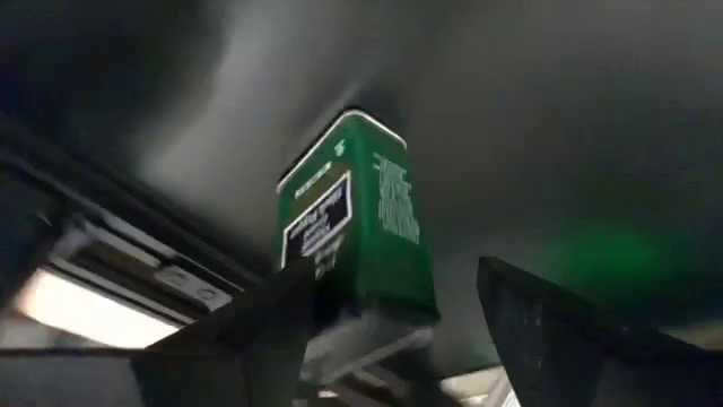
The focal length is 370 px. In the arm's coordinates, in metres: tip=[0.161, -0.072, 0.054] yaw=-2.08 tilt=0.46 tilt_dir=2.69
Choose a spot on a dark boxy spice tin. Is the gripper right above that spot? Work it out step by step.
Dark boxy spice tin: at (362, 226)
Going straight down, the gripper lands at: (398, 270)
Error right in the picture ≈ -0.011 m
Error up in the picture ≈ 0.015 m
Picture right, in the arm's axes = (cos(yaw), sin(yaw)) = (cos(-2.08), sin(-2.08)) = (-0.487, -0.873)
Picture up, in the arm's axes = (-sin(yaw), cos(yaw)) = (0.873, -0.487)
Move = error right × picture right + error up × picture up = -0.011 × (-0.487, -0.873) + 0.015 × (0.873, -0.487) = (0.018, 0.002) m
Goal = tip + move = (0.161, -0.072) + (0.018, 0.002) = (0.179, -0.070) m
Length of the move = √(0.018² + 0.002²) = 0.018 m
Lined up (within 0.02 m)? 0.018 < 0.02, so yes
